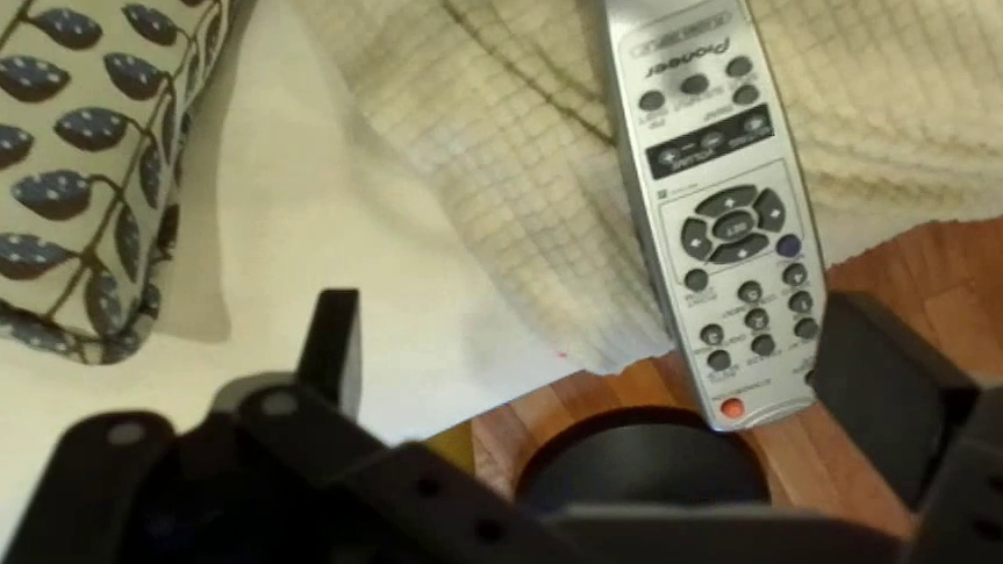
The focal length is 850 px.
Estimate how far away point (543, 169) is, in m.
0.255
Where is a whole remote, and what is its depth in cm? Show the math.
Position in the image: (710, 159)
Opposite edges: (628, 191), (792, 146)
Size in the image = √((792 − 628)² + (191 − 146)²) = 170 px
Physical size ≈ 4.6 cm
Distance = focal length × physical size ÷ size in the image = 850 × 4.6 ÷ 170 = 23.0 cm
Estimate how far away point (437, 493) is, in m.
0.090
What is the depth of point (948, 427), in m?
0.122
